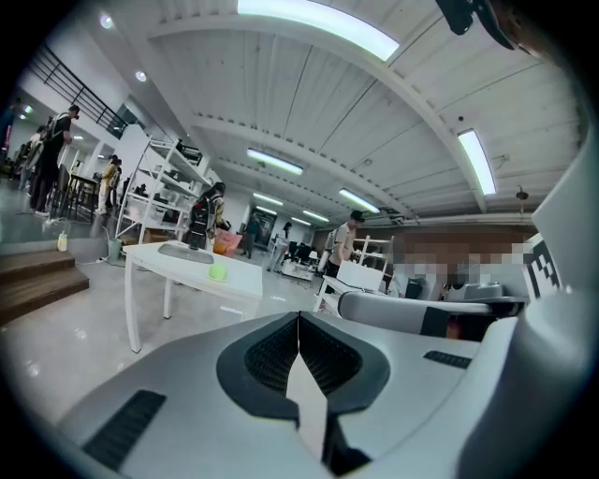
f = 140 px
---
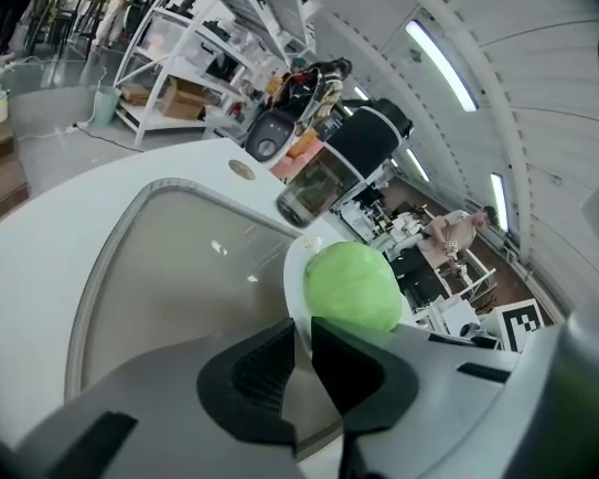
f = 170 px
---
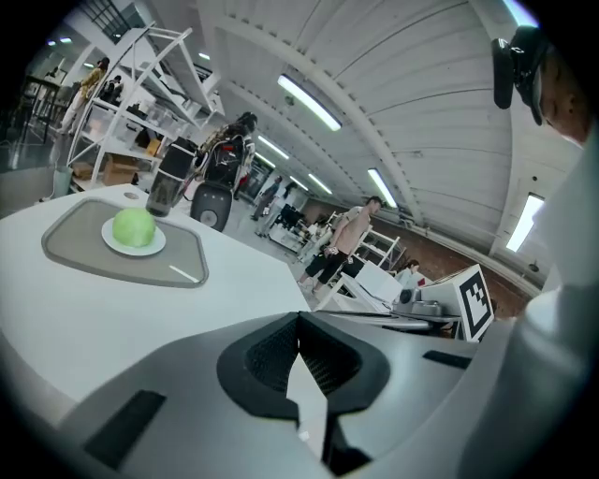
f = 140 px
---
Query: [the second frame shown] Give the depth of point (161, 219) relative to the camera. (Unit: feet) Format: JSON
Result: {"value_ft": 0.4}
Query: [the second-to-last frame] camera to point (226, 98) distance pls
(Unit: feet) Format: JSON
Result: {"value_ft": 7.0}
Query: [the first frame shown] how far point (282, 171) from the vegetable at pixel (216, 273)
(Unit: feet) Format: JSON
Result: {"value_ft": 12.5}
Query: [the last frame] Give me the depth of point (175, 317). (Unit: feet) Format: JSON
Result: {"value_ft": 0.6}
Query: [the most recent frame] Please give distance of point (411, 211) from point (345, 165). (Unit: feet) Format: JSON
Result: {"value_ft": 6.8}
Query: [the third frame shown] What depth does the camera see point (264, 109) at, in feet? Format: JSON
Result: {"value_ft": 8.9}
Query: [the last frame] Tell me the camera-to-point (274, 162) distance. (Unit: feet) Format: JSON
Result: {"value_ft": 15.8}
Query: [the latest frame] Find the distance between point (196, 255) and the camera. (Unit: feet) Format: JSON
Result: {"value_ft": 1.1}
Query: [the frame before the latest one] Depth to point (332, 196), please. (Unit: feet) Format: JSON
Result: {"value_ft": 0.9}
